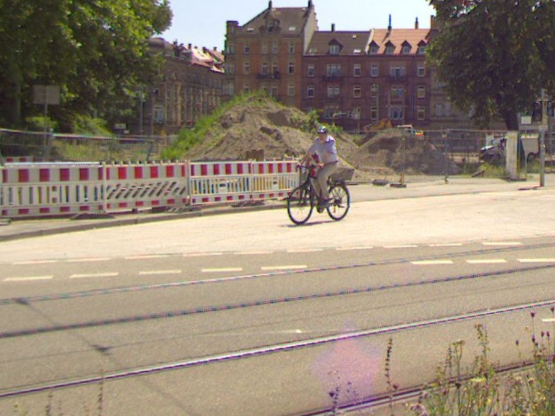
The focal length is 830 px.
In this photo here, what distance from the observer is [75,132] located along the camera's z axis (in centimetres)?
7808

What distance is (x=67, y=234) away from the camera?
14618 millimetres

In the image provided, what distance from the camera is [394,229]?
13.5 metres

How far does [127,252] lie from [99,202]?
6.51 metres

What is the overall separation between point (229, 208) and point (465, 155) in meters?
23.7

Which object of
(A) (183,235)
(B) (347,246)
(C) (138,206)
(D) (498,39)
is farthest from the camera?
(D) (498,39)

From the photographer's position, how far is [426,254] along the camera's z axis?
1029cm

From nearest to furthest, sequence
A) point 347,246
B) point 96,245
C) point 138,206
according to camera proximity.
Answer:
point 347,246, point 96,245, point 138,206

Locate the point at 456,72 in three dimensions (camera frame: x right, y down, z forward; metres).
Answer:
(11.25, -8.17, 50.96)

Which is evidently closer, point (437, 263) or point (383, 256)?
point (437, 263)

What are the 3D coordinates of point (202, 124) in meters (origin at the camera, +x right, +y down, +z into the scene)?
(-4.08, -4.62, 48.63)

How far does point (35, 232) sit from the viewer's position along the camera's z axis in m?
15.0

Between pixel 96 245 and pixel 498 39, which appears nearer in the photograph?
pixel 96 245

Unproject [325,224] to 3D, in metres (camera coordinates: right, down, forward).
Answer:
(0.86, 0.28, 14.47)

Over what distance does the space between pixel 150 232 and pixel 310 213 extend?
332cm

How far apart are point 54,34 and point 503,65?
2796 cm

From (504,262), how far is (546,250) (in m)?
1.12

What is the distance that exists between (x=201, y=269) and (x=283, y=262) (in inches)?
39.3

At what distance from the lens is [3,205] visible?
1704 centimetres

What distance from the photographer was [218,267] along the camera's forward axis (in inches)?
386

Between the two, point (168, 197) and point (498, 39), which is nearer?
point (168, 197)

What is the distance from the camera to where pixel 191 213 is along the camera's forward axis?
60.9ft

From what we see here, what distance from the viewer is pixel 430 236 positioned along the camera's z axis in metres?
12.2
